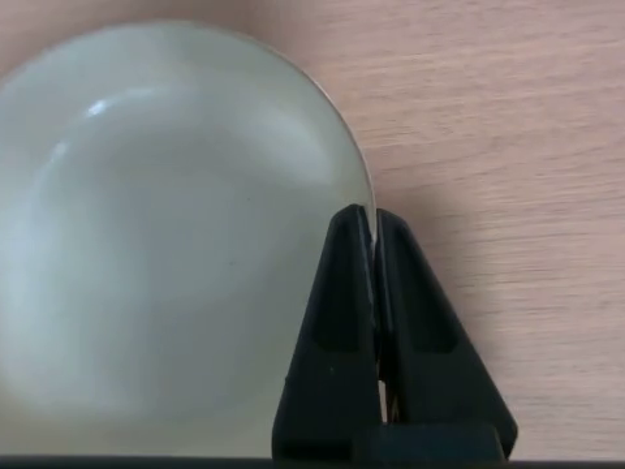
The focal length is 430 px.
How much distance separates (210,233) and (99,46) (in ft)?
0.245

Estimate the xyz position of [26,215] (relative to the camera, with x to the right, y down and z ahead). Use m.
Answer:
(-0.108, -0.007, 0.166)

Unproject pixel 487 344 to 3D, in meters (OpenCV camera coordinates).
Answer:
(0.059, 0.037, 0.140)

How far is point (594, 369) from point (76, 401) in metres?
0.178

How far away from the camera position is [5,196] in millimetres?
164

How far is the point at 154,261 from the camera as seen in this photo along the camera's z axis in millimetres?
160

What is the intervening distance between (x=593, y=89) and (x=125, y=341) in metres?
0.186

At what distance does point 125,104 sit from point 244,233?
6.6 centimetres

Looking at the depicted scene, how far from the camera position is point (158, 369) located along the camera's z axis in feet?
0.506

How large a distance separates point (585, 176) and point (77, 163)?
0.599ft

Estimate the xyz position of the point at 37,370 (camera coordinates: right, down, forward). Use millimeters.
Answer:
(-99, 49, 157)

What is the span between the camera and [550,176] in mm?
138

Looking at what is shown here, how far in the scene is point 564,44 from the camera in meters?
0.139

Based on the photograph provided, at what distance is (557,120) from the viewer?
0.139 metres

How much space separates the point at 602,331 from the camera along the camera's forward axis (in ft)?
0.438

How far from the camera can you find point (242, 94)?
149 mm

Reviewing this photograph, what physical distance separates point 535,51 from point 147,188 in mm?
147

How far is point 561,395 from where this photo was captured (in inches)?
5.32
